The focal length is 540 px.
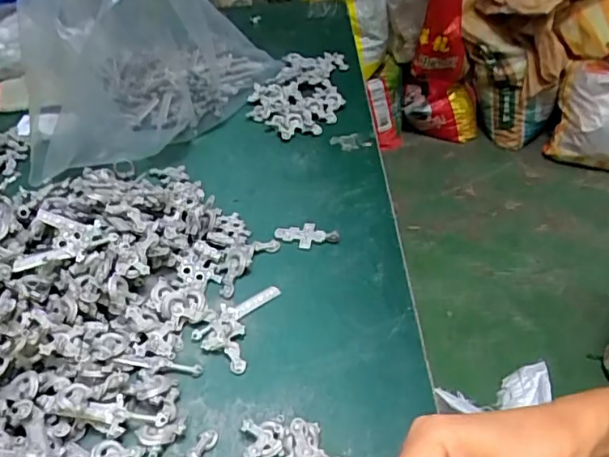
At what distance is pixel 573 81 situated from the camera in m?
1.823

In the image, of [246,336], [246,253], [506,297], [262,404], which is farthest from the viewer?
[506,297]

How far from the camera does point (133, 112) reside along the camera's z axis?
2.327ft

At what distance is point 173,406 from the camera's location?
1.193ft

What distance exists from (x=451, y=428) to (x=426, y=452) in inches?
0.65

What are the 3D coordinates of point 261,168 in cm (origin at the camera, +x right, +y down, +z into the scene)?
(-4.6, -6.4, 58.2)

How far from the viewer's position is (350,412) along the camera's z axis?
357 millimetres

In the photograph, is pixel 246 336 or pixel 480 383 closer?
pixel 246 336

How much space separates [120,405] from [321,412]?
133 mm

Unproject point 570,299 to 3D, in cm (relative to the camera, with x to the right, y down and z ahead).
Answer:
(69.2, 18.4, 139.1)

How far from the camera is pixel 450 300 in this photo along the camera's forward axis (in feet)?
4.631

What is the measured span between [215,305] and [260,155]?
0.739 feet

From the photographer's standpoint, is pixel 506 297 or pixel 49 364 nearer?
pixel 49 364

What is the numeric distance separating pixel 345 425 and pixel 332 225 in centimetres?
19.5

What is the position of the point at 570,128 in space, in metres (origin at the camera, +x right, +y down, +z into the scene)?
(0.909, -0.342, 1.837)

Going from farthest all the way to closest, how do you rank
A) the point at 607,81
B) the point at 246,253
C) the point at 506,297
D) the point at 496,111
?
the point at 496,111, the point at 607,81, the point at 506,297, the point at 246,253

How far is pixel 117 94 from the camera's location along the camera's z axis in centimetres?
71.3

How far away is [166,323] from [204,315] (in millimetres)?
31

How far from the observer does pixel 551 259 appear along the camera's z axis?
1.518m

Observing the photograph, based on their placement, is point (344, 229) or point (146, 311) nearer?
point (146, 311)

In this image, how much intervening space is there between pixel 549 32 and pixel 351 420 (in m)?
1.763

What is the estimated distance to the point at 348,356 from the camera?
393mm

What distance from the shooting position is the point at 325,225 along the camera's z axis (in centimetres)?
49.4
